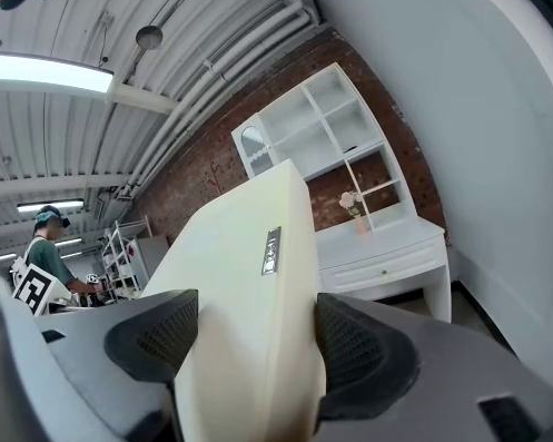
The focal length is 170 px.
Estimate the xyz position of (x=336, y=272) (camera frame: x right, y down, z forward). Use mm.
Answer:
(302, 255, 816)

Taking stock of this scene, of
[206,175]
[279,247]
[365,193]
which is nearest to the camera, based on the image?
[279,247]

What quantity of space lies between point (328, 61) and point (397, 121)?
80.8 centimetres

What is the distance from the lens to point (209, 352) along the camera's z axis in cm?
7.5

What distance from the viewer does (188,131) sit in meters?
1.802

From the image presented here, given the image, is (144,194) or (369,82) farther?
(144,194)

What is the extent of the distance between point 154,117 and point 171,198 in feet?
4.114

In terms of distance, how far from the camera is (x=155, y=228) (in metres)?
2.751

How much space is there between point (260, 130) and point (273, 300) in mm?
1367

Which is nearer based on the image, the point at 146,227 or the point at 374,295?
the point at 374,295

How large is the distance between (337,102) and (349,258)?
1188mm

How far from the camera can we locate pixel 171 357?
0.059 m

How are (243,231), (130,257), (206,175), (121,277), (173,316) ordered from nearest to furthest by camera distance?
(173,316) < (243,231) < (206,175) < (130,257) < (121,277)

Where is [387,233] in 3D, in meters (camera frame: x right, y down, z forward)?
(0.645, 0.075, 0.904)

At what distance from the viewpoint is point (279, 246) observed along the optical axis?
0.329ft

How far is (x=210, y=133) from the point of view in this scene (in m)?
1.822

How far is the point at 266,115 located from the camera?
124.9 centimetres

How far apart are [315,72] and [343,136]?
0.688 m

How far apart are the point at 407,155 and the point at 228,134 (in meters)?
1.740

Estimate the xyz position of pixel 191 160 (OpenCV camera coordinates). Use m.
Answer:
(-1.142, -0.822, 2.034)

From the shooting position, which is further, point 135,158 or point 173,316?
point 135,158

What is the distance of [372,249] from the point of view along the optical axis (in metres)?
0.804

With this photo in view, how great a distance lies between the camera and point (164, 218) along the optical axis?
100.41 inches
